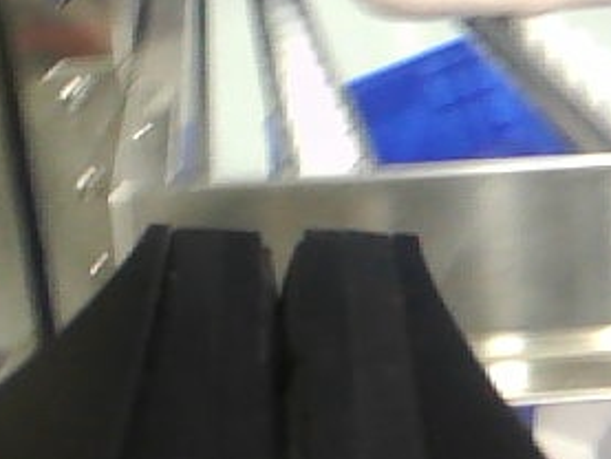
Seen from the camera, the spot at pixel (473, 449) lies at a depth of 3.2 in.
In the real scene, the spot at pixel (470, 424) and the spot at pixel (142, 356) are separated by 1.0 in, point to point.
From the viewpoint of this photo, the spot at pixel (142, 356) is 3.5 in away.
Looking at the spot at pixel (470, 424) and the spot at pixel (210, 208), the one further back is the spot at pixel (210, 208).
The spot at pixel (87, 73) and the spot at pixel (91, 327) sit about 16.1 in from each other.
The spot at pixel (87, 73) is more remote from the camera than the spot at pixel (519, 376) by 2.9 in.
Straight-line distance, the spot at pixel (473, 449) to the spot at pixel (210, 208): 12.9 in.
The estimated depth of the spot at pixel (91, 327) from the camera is 3.7 in.
